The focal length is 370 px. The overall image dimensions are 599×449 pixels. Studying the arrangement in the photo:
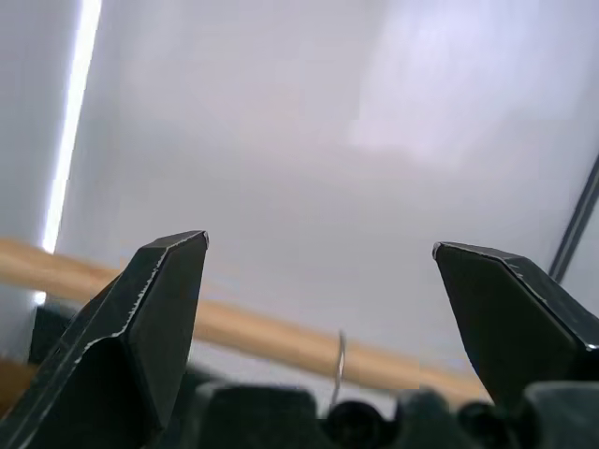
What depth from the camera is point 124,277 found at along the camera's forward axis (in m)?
0.069

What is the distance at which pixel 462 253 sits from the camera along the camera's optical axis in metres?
0.092

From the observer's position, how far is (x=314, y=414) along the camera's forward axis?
54mm

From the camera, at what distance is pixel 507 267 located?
0.246 ft

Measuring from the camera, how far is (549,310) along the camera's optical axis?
6.4 cm

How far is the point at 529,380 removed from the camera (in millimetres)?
68

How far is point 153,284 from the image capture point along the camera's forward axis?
68mm

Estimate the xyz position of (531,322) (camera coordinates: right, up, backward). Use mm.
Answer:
(43, -18, -67)

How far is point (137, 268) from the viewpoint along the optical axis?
71 millimetres

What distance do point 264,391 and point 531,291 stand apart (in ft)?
0.170

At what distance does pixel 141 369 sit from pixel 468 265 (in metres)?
0.074

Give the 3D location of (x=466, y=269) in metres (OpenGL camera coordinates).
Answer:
(0.041, -0.011, -0.089)

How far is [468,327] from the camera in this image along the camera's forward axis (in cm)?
8.9

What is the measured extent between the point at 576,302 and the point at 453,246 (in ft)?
0.107

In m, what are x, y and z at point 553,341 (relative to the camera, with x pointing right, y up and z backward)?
(0.044, -0.020, -0.063)

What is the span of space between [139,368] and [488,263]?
0.238 ft
